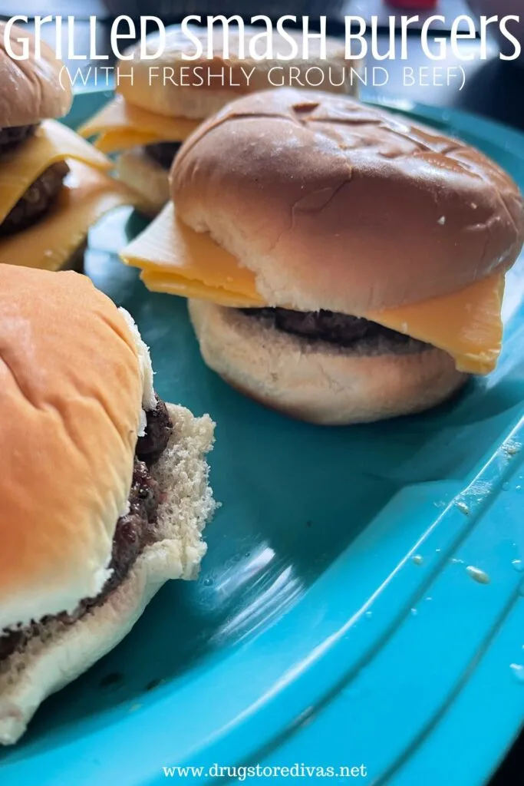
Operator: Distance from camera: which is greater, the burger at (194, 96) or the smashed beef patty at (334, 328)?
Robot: burger
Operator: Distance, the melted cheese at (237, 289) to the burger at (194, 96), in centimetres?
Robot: 11.2
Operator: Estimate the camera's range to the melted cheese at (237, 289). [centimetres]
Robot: 29.7
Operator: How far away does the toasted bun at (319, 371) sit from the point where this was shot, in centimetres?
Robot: 29.9
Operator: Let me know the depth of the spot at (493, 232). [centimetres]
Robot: 29.1
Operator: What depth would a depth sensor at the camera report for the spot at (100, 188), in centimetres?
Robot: 36.3
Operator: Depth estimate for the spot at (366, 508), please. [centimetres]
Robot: 28.3
